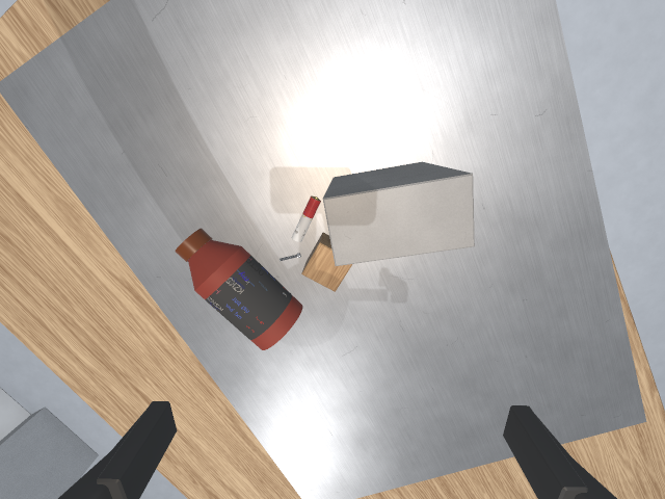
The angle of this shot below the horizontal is 71°.
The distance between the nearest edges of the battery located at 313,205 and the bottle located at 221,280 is 3.8 cm.
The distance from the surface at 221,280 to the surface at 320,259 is 8.4 cm.
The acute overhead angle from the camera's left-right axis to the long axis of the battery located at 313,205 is 64°.
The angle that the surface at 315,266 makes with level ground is 1°.
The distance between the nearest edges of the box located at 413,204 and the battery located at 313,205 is 1.4 cm.
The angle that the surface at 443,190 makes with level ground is 0°.
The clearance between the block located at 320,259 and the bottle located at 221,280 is 2.7 cm.
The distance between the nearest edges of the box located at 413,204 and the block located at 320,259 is 1.8 cm.
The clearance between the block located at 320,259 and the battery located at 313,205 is 1.3 cm.
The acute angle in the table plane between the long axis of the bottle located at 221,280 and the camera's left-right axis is 48°.
